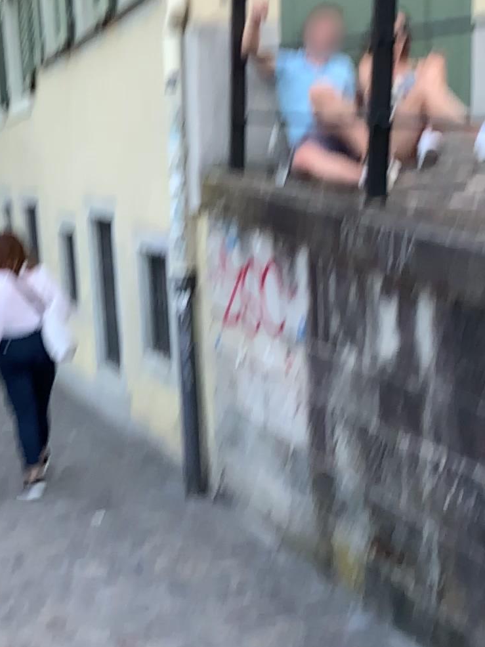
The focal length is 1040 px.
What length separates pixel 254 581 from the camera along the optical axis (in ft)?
15.5

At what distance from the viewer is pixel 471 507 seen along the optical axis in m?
3.29

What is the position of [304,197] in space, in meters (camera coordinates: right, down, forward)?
(0.26, -0.52, 4.36)

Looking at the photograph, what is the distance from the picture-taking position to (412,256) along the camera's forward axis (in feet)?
11.2

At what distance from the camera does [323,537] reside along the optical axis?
4477mm

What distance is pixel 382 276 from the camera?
366cm

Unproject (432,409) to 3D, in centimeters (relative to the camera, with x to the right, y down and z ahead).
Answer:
(64, 29, 349)

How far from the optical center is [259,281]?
4.99 m

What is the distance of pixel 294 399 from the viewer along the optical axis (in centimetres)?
470

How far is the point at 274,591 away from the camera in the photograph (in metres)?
4.57

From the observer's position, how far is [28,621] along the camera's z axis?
14.4 ft
